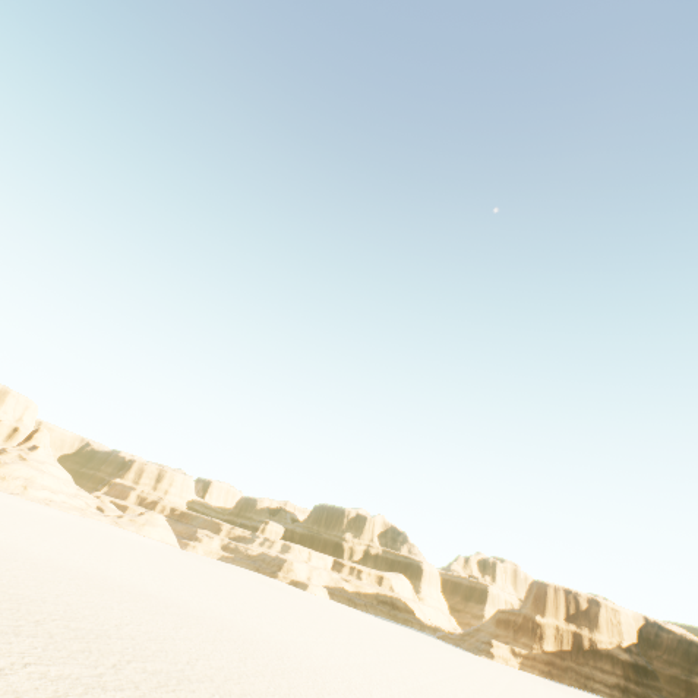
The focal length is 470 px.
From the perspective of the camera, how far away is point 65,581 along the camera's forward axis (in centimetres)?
2214

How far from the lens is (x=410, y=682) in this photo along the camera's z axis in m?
28.9

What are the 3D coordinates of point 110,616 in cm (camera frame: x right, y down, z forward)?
(-996, 1114, 1843)

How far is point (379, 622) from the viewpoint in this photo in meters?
78.6

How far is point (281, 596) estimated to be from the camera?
63937 mm

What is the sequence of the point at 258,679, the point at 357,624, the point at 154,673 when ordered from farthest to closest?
the point at 357,624 → the point at 258,679 → the point at 154,673

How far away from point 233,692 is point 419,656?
39.7 meters

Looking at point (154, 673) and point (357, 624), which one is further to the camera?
point (357, 624)

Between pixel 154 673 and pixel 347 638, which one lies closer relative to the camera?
pixel 154 673

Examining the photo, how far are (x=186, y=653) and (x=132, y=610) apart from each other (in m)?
5.69

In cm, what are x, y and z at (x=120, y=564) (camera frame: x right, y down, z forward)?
(-1905, 1790, 3693)

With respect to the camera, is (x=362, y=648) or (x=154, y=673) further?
(x=362, y=648)

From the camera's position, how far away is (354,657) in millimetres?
31020

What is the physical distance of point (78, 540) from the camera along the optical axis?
43.6 meters

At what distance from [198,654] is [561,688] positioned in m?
70.4

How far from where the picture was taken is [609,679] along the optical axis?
251ft

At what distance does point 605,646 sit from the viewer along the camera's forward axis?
8029cm

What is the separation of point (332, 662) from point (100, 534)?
4850cm

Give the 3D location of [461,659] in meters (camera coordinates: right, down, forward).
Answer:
(14.48, 41.42, 63.28)

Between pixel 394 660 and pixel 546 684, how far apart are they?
44.9m

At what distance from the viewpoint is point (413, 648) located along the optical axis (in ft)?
175

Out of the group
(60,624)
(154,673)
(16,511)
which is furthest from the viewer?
(16,511)

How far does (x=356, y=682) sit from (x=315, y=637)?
495 inches
